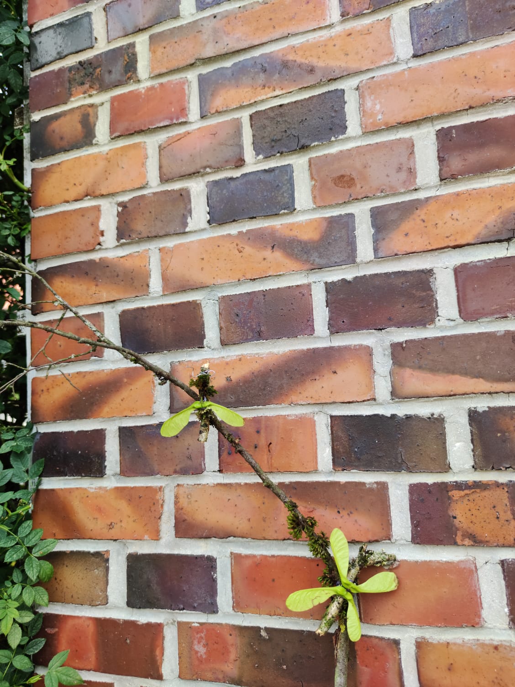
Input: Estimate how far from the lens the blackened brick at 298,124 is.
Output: Around 65.7 cm.
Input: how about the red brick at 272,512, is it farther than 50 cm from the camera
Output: Yes
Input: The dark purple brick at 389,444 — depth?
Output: Looks like 60.2 cm.
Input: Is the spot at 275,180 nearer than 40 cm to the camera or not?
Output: No
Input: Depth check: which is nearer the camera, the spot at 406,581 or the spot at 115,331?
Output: Pretty sure it's the spot at 406,581.
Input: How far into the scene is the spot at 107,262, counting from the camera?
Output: Close to 71.1 cm.
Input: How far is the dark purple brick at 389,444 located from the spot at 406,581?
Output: About 13.0 cm apart.
